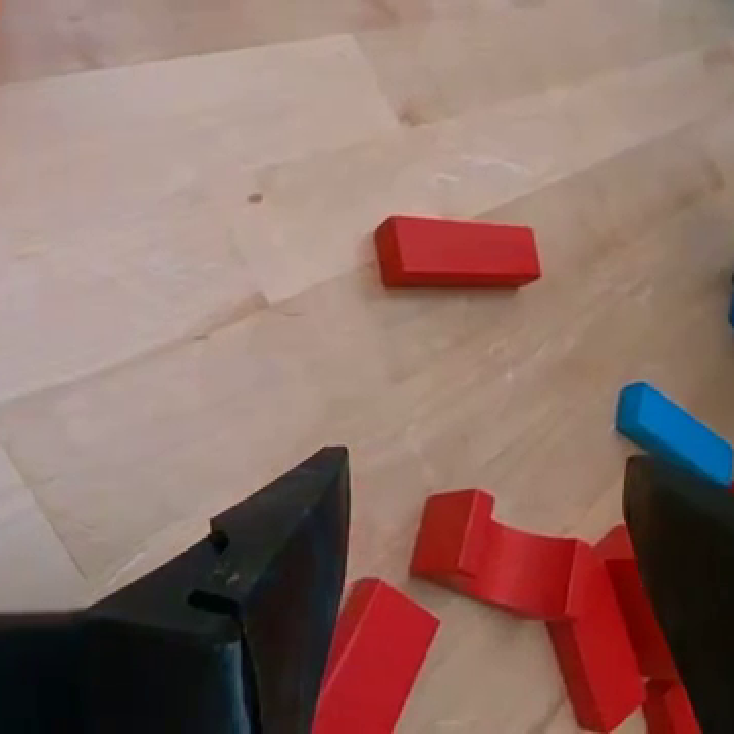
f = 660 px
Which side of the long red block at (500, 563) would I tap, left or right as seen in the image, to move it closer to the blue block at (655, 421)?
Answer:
left
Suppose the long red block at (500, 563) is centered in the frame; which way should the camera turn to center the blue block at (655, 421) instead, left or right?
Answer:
right
